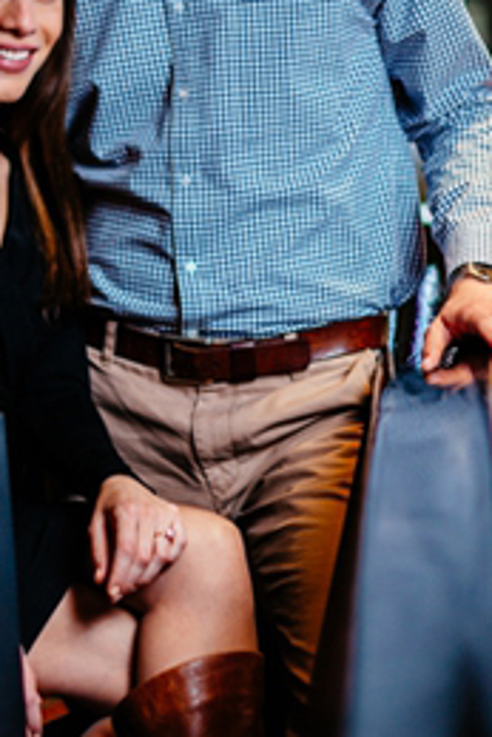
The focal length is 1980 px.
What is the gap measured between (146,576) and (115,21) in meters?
0.73

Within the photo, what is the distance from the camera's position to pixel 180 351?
2.49 metres

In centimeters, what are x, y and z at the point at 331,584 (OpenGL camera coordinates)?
(10, -26, -241)

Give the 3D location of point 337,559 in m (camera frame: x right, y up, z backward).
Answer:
(0.11, -0.23, -2.40)

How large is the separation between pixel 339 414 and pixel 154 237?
0.32 m

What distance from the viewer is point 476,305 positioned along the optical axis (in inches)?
87.5

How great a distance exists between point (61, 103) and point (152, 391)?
1.25 feet

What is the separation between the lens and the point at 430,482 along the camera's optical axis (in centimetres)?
174

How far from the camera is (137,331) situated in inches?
99.9

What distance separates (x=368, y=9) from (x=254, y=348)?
47 centimetres

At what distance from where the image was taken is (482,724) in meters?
1.18

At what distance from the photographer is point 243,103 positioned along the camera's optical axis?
2473 mm

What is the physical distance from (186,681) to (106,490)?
0.76 feet

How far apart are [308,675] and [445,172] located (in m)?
0.66

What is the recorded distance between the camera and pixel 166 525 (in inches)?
88.1

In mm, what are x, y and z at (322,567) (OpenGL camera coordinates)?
(93, -240, -2415)

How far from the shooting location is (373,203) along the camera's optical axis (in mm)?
2537

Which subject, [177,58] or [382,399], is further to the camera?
[177,58]

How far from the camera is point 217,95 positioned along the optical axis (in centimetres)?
248

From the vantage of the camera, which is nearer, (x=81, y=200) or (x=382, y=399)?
(x=382, y=399)

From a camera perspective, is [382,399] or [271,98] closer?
[382,399]
